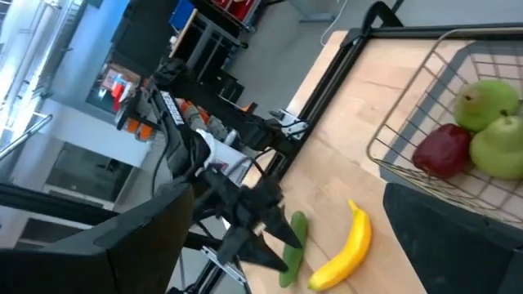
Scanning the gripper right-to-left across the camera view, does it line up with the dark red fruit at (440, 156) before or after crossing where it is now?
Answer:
Before
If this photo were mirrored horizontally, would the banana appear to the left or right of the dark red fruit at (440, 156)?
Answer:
Right
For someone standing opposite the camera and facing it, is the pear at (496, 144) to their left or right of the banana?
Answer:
Left
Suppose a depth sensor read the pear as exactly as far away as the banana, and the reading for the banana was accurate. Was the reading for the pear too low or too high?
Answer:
Too high
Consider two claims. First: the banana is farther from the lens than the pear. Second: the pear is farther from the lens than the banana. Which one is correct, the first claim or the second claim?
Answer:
The first claim
